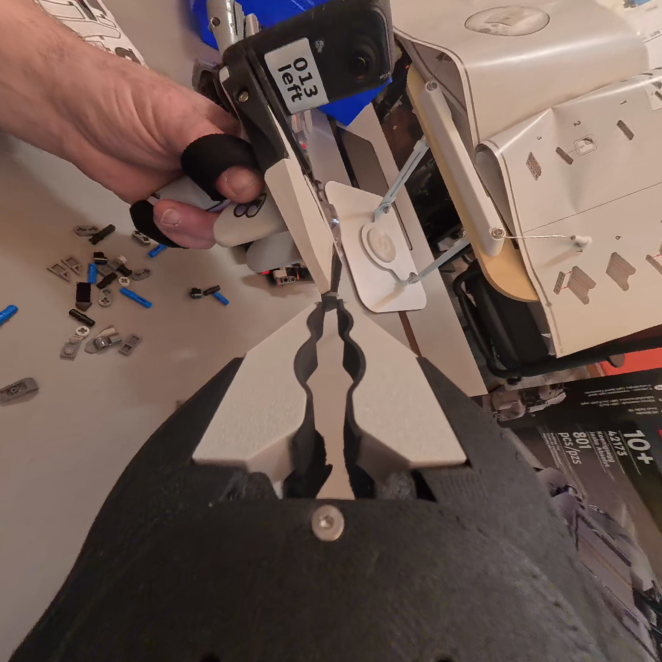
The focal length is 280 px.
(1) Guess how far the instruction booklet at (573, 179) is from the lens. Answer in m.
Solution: 0.283 meters
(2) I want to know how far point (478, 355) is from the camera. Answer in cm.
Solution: 167.2 centimeters
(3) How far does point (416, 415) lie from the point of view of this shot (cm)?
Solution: 7.4 centimeters
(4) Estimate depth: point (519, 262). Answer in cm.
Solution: 29.2 centimeters
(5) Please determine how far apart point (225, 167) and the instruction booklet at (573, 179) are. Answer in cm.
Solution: 34.0 centimeters
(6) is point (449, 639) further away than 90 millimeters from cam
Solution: no
